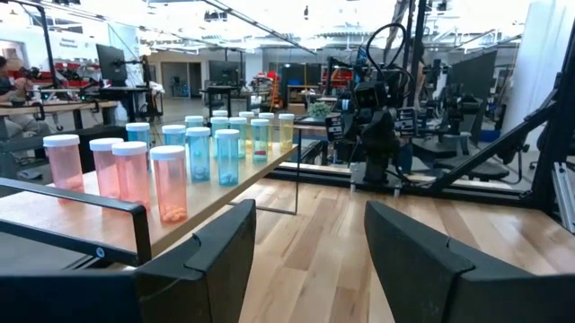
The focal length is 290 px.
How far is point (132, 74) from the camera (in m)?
4.20
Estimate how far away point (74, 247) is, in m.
0.23
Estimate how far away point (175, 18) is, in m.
4.62
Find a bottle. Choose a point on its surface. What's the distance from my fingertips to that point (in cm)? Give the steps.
Where the fingertips would meet: at (316, 214), depth ≈ 11.0 cm
Bottle: at (166, 155), depth ≈ 23.5 cm
Forward = object depth − fingertip depth = 23.5 − 11.0 = 12.5 cm
Right of the fingertips ≈ -11.0 cm
Down from the fingertips ≈ -2.6 cm
Distance = √(forward² + right² + down²) = √(12.5² + (-11.0)² + (-2.6)²) = 16.9 cm
